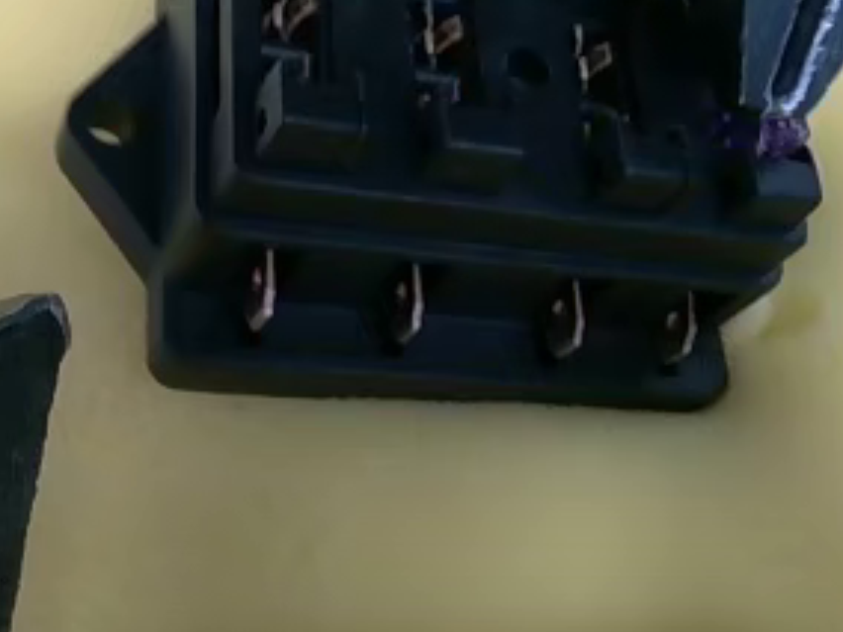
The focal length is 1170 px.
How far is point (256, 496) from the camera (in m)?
0.117
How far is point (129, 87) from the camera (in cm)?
13.0
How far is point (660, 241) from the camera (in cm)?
11.4
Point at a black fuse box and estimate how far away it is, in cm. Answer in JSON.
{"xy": [405, 155], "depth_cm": 10.8}
